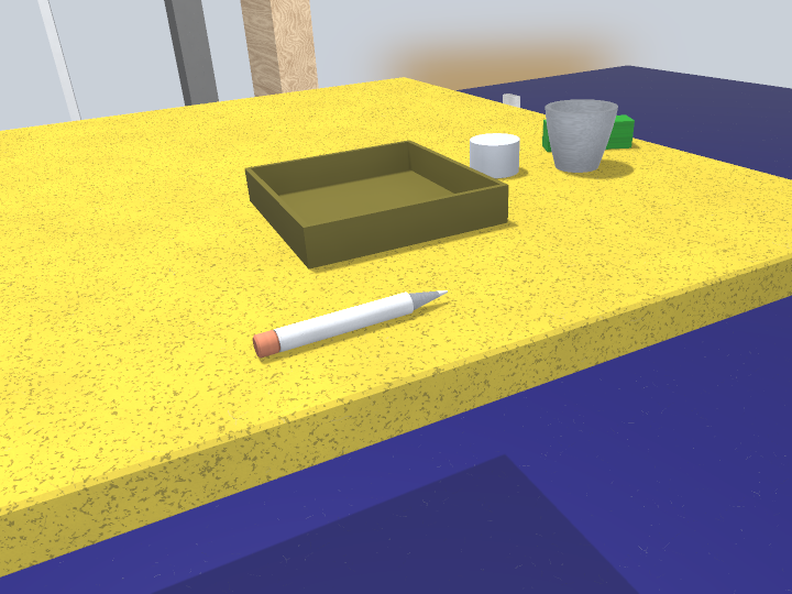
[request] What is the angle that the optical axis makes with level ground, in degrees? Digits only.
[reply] 27
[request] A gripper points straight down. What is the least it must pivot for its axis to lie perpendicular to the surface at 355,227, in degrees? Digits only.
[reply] 90
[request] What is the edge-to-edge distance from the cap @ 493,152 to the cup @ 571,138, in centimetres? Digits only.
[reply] 2.4
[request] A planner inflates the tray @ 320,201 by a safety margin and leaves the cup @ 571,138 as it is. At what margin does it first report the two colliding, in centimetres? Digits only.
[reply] 9.4
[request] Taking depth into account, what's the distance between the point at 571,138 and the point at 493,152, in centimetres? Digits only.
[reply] 6.2
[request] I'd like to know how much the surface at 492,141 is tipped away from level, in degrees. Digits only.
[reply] 1
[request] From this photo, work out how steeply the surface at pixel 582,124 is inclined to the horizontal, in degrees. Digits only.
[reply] 81
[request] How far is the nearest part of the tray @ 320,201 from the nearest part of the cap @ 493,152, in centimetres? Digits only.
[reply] 3.6
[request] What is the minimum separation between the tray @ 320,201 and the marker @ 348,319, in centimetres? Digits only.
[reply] 7.3
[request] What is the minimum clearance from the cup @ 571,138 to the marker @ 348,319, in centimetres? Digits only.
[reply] 23.5
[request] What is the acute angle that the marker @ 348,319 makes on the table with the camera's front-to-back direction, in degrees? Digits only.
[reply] 64
